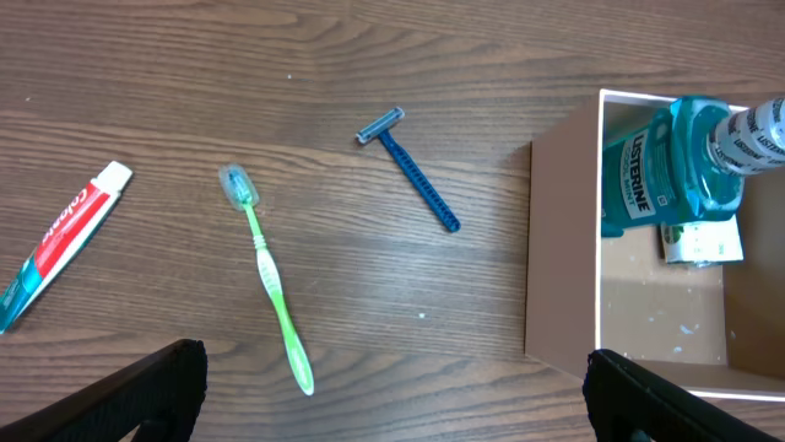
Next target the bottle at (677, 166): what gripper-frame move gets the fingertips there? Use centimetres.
16.1 centimeters right / 0.2 centimeters up / 14.4 centimeters forward
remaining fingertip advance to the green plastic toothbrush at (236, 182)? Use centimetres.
21.3 centimeters
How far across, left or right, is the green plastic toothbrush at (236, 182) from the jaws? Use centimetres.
11.9 centimeters left
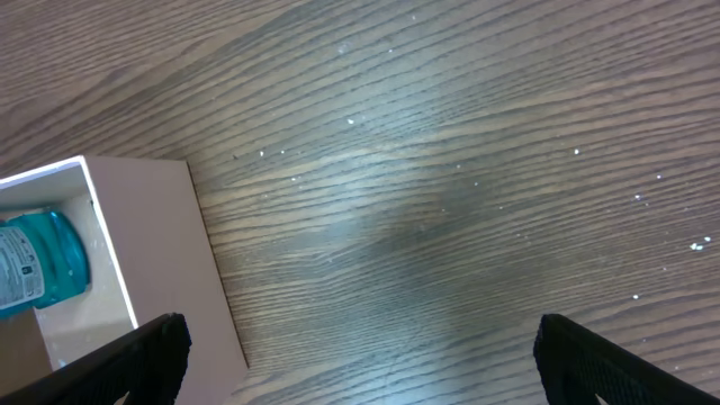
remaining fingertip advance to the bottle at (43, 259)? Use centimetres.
16.3 centimeters
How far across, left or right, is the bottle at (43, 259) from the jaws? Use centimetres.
24.5 centimeters left
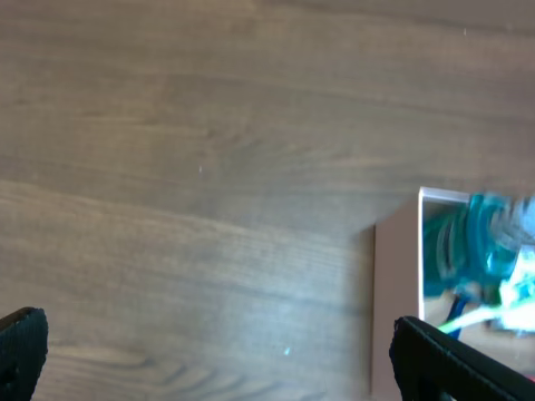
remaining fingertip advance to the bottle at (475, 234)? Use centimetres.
17.8 centimeters
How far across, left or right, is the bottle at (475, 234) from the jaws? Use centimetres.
20.8 centimeters right
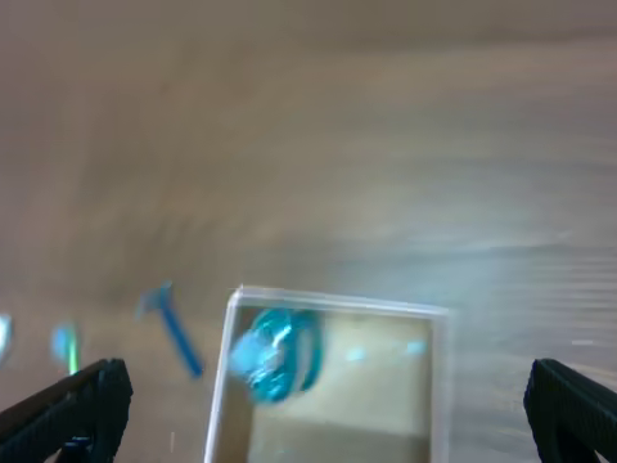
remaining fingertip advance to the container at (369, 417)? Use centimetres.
23.3 centimeters
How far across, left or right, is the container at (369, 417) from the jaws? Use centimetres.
4.7 centimeters right
